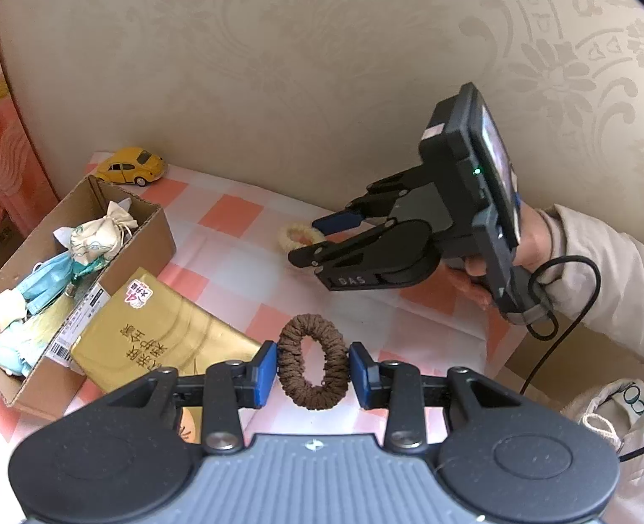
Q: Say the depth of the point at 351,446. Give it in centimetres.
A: 5.4 centimetres.
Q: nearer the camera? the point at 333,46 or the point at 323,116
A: The point at 333,46.
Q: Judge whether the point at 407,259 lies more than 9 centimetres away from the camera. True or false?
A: True.
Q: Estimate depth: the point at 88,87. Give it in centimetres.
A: 33.2 centimetres.
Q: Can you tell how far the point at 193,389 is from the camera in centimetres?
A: 8.9 centimetres.
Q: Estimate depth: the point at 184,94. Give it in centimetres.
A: 31.2 centimetres.
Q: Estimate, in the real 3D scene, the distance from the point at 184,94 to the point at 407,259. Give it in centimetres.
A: 32.2 centimetres.
